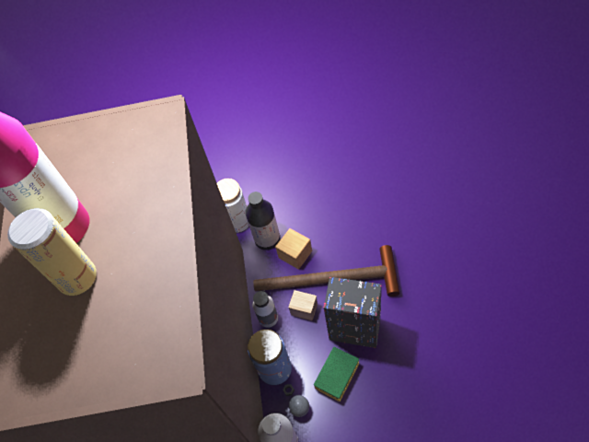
Q1. Tell me the distance between the camera and the block at [303, 305]. A rough figure will do.
A1. 123 centimetres

Q2. is the camera less than 62 centimetres away from the sponge at [336, 374]
True or false?
A2. false

Q3. Point [363, 305] and the bottle at [262, 222]: which is further from the camera?
A3. the bottle at [262, 222]

Q4. Ranking point [218, 124] and the ball at [299, 406] by distance from the camera, which comes out farther?
A4. point [218, 124]

